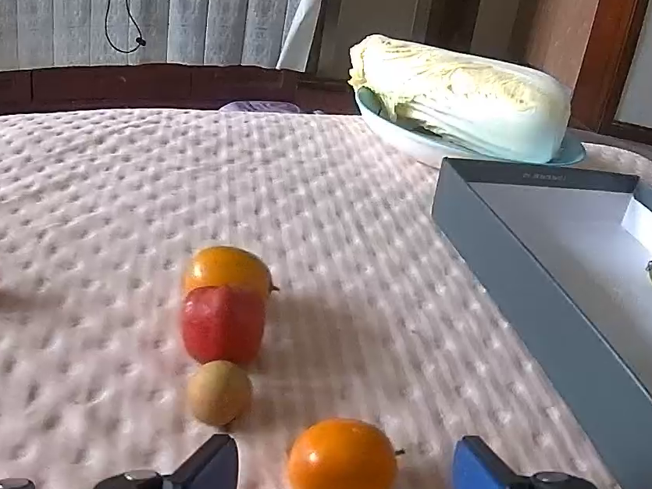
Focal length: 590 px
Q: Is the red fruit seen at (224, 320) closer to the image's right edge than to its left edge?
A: No
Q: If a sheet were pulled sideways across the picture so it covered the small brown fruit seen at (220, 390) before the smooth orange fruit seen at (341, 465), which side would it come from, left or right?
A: Left
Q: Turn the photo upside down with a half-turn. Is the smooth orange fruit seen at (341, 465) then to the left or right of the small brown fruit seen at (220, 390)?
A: Left
